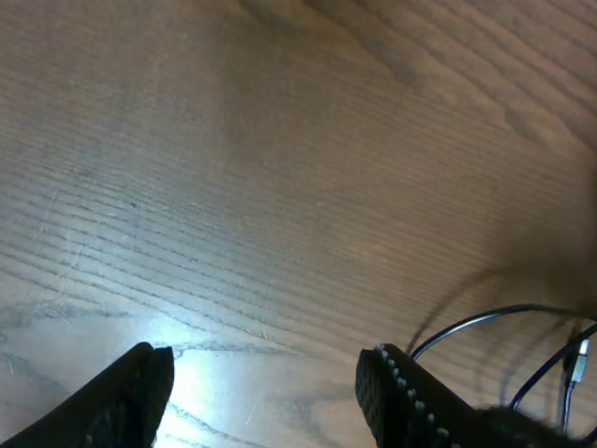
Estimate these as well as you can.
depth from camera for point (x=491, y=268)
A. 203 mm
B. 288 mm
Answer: B
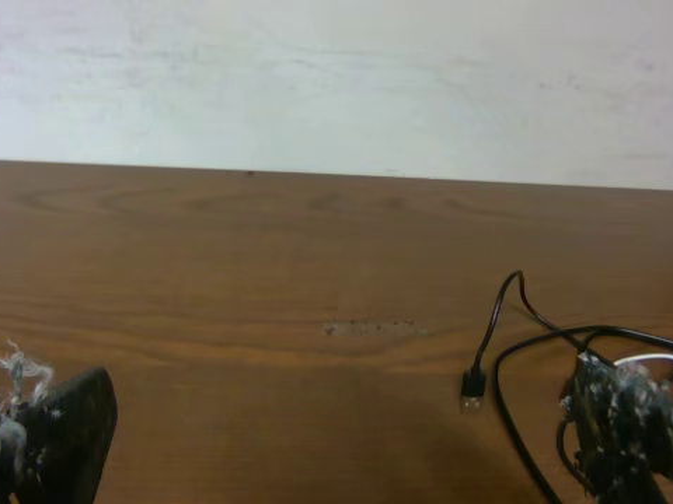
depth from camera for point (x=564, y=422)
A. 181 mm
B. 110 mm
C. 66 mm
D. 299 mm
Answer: D
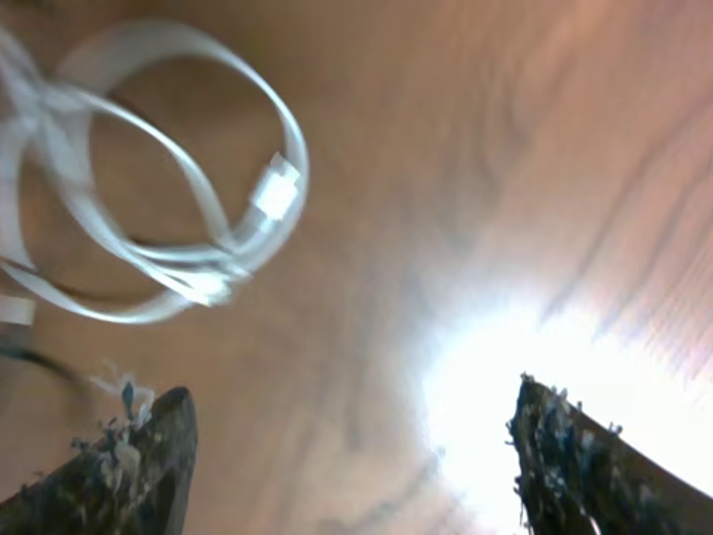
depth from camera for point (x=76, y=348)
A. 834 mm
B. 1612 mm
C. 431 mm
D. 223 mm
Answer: D
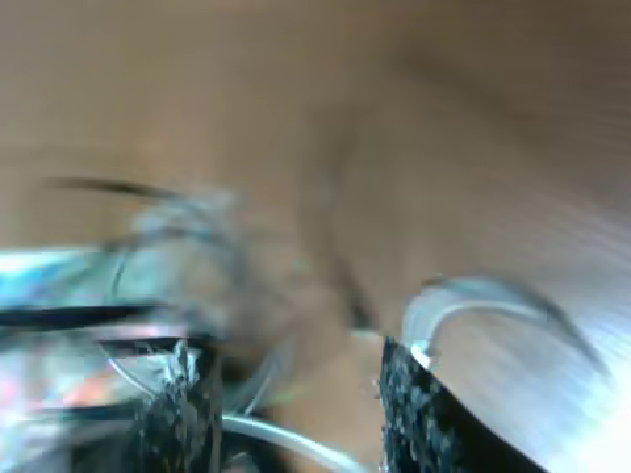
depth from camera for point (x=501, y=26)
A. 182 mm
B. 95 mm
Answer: A
